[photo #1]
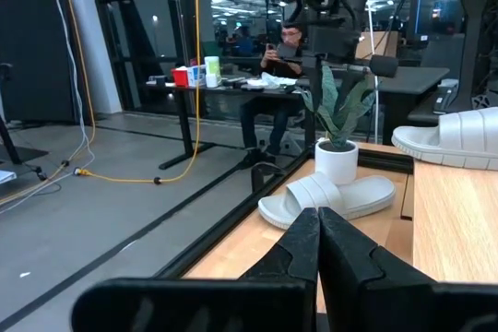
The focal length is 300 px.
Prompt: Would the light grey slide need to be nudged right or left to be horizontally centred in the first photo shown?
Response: left

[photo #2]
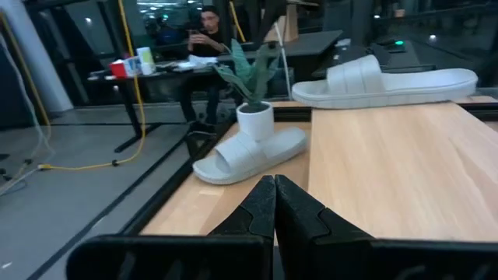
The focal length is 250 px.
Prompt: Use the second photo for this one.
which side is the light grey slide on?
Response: right

